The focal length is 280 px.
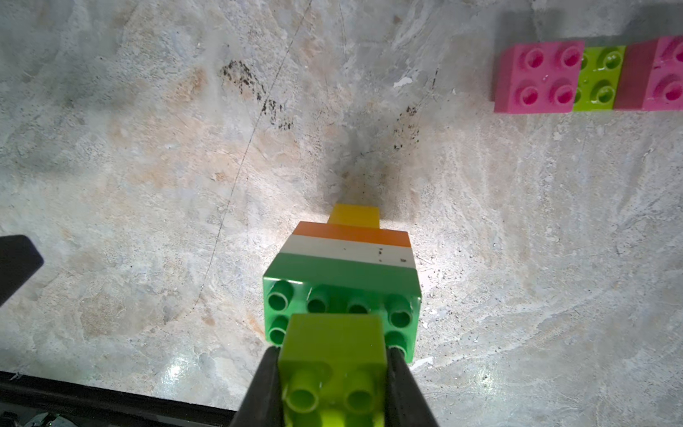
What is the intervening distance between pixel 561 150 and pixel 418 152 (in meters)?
0.088

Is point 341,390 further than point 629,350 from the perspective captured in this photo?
No

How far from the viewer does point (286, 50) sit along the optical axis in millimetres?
176

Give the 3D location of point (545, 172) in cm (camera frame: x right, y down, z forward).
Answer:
(13.2, -2.5, 18.4)

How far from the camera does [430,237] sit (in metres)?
0.205

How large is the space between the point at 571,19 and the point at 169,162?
0.272 meters

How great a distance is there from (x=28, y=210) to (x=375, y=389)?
1.040ft

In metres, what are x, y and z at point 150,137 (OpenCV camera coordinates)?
(-0.140, -0.053, 0.203)

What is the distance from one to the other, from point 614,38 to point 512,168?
8.2 cm

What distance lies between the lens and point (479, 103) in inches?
6.90

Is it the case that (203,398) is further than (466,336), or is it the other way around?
(203,398)

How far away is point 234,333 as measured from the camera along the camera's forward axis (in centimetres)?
25.2

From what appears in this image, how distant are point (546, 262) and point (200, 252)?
260mm

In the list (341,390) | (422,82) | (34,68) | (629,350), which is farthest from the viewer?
(629,350)

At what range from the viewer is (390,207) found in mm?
201

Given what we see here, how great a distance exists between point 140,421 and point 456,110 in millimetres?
403

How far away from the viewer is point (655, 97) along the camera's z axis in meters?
0.140

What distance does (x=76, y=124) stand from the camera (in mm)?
206

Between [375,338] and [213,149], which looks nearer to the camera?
[375,338]

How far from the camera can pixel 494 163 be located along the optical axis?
186 mm

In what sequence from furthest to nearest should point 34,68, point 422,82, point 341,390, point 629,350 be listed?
point 629,350 > point 34,68 > point 422,82 > point 341,390

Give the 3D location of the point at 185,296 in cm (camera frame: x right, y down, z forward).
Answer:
(-13.5, 6.6, 24.5)

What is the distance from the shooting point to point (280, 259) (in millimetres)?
126
